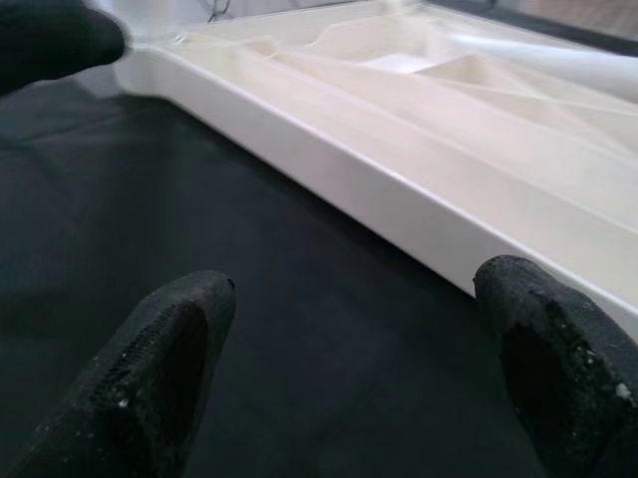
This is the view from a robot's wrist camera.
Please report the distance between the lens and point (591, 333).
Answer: 6.3 cm
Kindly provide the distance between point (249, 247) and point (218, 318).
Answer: 12.4 cm
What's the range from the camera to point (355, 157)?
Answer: 19.5 cm
